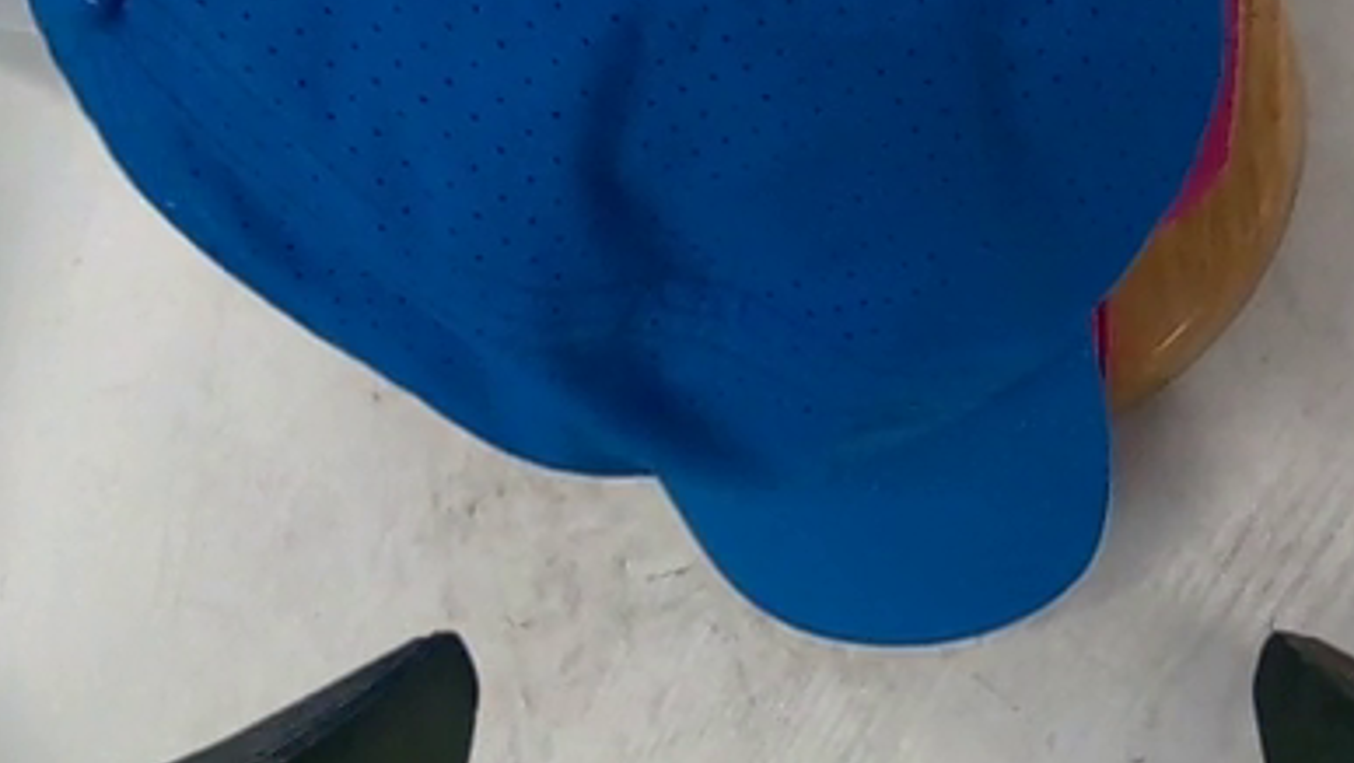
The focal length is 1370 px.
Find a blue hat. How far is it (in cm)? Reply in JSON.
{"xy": [624, 43], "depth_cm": 14.7}
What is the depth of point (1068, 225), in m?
0.191
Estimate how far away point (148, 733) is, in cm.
48.2
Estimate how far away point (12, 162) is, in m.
0.538
